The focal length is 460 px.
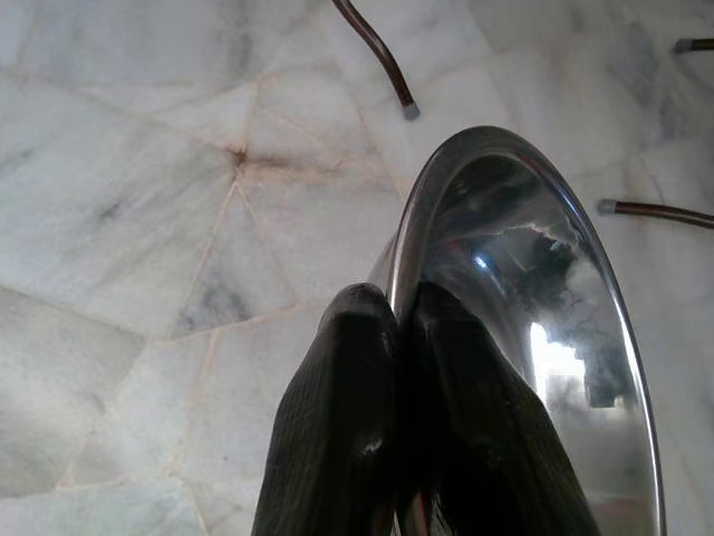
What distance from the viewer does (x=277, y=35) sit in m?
0.838

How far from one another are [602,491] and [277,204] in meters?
0.635

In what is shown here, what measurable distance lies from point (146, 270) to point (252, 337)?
0.195m

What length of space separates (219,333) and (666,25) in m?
1.074

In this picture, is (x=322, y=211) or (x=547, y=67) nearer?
(x=322, y=211)

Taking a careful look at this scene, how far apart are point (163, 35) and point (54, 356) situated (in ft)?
1.916

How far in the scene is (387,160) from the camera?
0.796 meters

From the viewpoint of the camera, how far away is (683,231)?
0.843m

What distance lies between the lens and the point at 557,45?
0.896 m

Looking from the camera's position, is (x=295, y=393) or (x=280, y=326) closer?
(x=295, y=393)

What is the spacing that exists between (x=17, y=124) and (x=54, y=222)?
0.619 ft

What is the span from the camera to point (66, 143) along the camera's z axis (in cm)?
73.5

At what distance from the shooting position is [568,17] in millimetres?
916

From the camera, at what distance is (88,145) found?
29.09 inches

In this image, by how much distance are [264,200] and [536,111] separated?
533 millimetres

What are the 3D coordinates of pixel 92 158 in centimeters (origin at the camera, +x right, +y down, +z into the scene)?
(-44.0, -17.8, 73.3)

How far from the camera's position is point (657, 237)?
83.4 cm

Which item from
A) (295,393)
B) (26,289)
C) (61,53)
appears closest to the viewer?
(295,393)

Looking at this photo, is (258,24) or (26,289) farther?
(258,24)

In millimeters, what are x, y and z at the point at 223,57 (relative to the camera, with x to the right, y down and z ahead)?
(-251, -380, 816)

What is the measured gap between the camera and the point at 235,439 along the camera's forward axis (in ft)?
2.154

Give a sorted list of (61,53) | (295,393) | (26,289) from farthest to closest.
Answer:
1. (61,53)
2. (26,289)
3. (295,393)

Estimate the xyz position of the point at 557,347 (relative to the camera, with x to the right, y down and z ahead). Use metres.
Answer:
(0.093, 0.038, 0.216)
